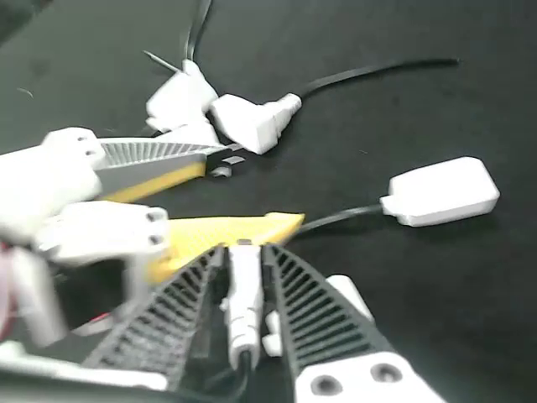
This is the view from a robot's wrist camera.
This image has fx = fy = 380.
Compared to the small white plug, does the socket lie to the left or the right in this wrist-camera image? right
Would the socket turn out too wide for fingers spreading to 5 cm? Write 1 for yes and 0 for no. 0
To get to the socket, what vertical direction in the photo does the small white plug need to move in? up
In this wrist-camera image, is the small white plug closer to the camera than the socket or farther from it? closer
